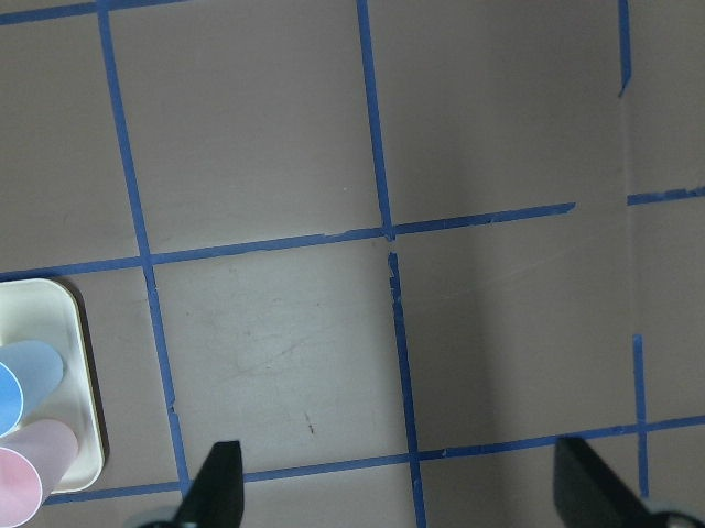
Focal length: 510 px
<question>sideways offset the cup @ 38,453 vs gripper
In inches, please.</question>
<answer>Left: 12.0 in</answer>
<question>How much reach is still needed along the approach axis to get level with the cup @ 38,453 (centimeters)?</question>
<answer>About 28.7 cm</answer>
